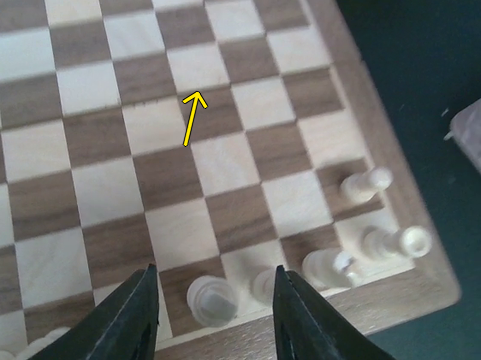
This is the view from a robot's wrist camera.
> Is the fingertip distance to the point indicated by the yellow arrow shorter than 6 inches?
yes
